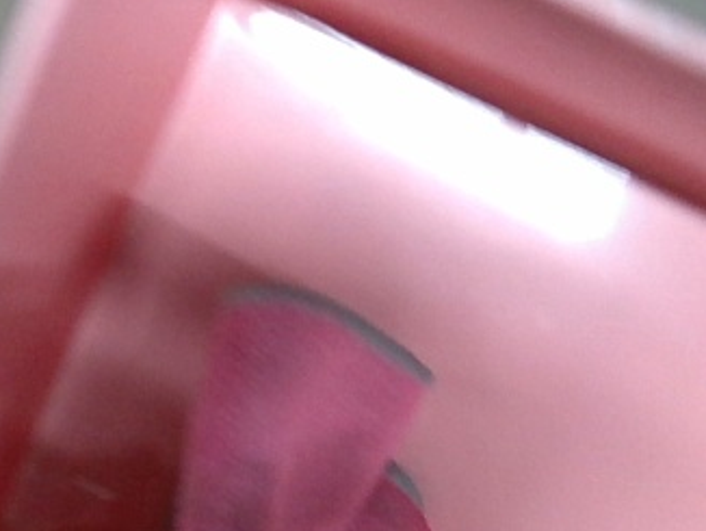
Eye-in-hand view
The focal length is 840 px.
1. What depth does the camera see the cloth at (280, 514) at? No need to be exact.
18 centimetres.
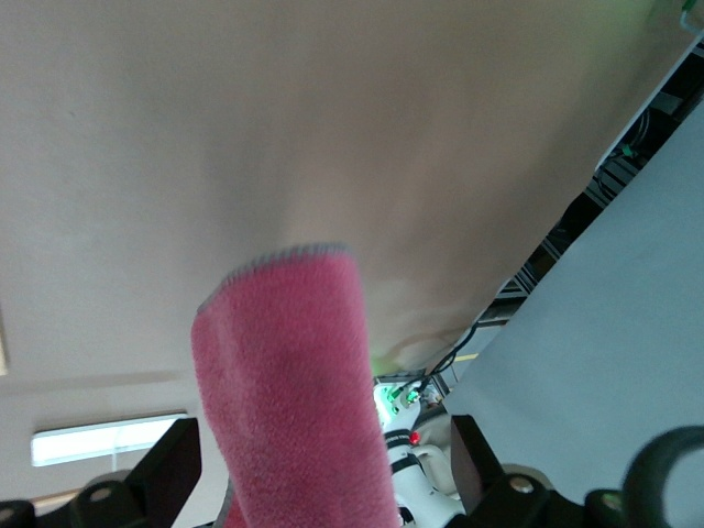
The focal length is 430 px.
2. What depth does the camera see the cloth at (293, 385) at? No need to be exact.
22 centimetres.
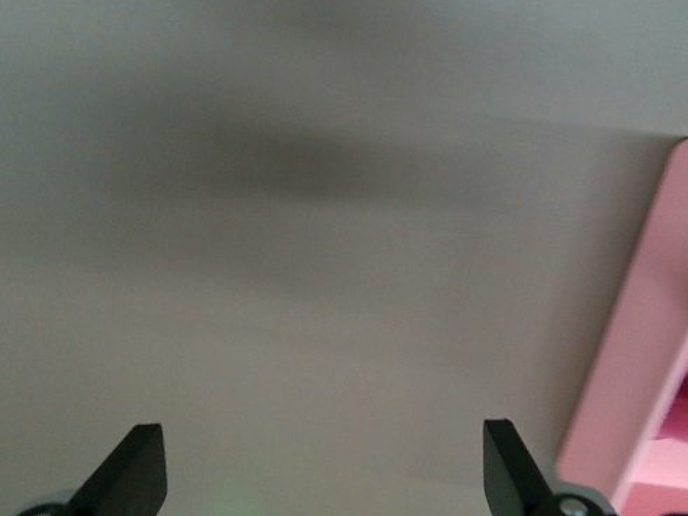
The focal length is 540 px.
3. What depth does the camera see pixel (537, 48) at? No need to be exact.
30 centimetres.
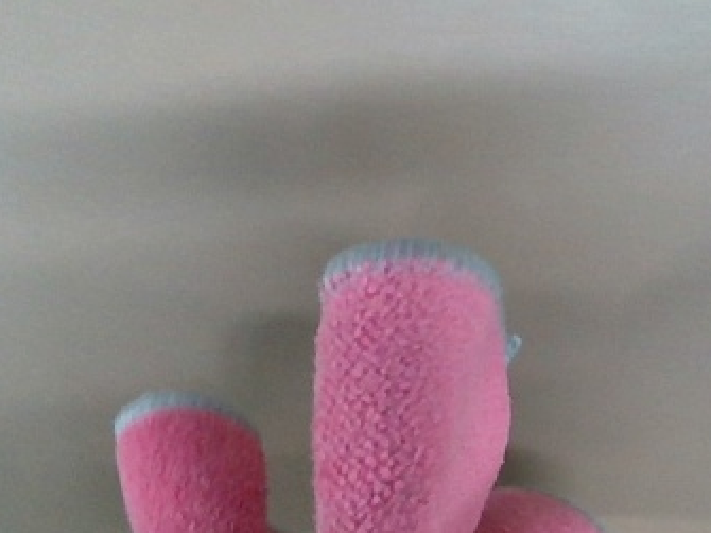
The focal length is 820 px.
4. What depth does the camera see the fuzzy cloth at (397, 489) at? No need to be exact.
13 centimetres.
